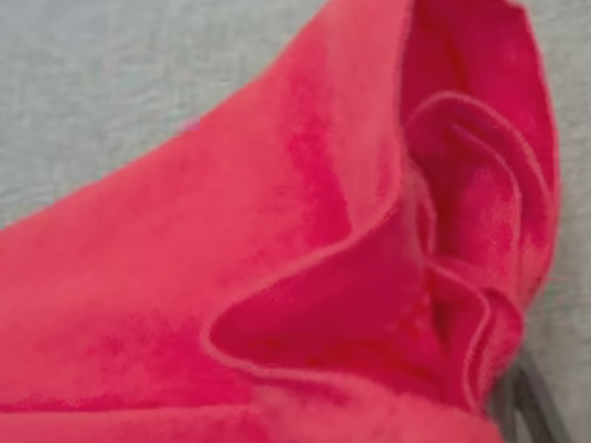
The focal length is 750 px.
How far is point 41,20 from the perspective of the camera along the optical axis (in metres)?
0.236

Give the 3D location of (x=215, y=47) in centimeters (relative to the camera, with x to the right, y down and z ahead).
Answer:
(-1.8, -4.2, 20.3)

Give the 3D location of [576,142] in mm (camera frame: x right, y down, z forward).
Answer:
(56, -17, 148)

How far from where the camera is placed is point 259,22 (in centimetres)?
20.4

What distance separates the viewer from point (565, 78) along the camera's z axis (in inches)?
6.28

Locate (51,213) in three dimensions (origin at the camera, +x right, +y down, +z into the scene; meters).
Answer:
(-0.049, -0.001, 0.173)

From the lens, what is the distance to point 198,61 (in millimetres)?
201

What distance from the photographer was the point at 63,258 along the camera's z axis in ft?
0.535

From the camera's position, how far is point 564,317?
0.414 feet

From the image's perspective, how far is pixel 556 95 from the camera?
0.516 feet

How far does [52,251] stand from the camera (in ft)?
0.544

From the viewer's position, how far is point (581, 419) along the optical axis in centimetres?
11.4
